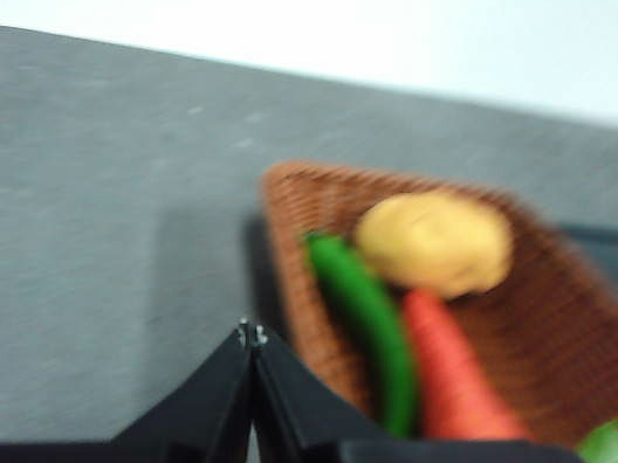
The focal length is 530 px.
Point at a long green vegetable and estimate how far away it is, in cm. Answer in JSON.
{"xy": [365, 312], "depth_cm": 28.0}
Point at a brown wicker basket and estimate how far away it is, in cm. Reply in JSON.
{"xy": [560, 301], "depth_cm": 31.3}
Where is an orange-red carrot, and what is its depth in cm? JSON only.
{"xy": [460, 379], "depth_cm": 24.9}
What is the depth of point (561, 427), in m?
0.280
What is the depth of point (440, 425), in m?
0.236
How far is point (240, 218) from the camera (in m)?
0.412
